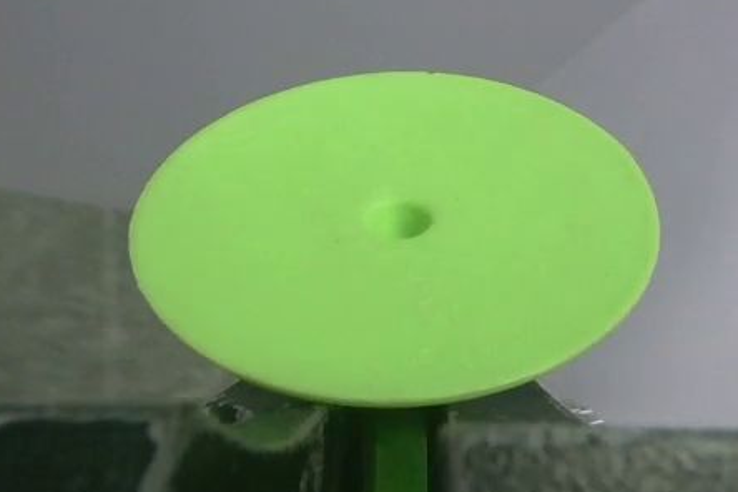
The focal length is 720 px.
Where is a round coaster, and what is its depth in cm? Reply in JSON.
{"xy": [399, 226], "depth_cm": 10.8}
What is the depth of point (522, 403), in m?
0.08
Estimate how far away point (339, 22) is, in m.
0.70
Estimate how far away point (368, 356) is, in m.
0.09
